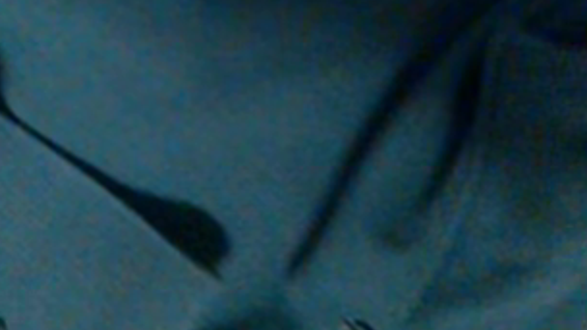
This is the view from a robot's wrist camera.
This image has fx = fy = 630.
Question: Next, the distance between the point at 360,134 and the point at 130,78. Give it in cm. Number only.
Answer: 6.8

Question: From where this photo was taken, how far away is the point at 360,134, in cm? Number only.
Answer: 18.7

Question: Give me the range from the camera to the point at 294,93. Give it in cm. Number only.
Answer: 18.2

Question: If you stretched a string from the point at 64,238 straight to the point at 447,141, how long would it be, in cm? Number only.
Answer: 11.6

